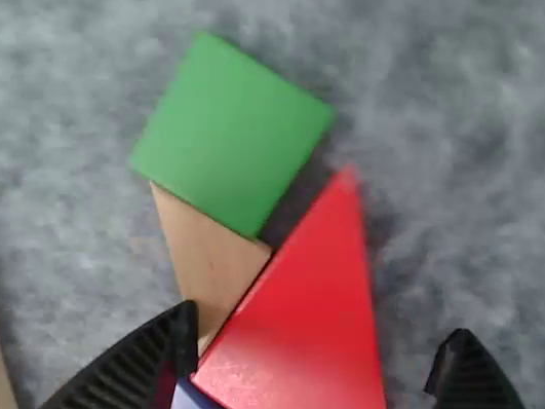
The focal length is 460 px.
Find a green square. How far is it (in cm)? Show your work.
Location: (230, 133)
Endpoints: (189, 202), (270, 70)
Span in the image = sqrt((270 - 189)^2 + (202 - 70)^2) = 155 px
Real span: about 3.5 cm
Distance = focal length * real span / span in the image = 460 * 3.5 / 155 = 10.4 cm
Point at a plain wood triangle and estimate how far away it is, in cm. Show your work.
Location: (208, 260)
Endpoints: (175, 269), (264, 244)
Span in the image = sqrt((264 - 175)^2 + (269 - 244)^2) = 92 px
Real span: about 2.4 cm
Distance = focal length * real span / span in the image = 460 * 2.4 / 92 = 12.0 cm
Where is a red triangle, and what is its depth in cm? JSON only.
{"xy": [306, 308], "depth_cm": 11.1}
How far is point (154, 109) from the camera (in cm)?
11.5
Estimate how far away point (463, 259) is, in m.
0.12
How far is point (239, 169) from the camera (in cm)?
10.8
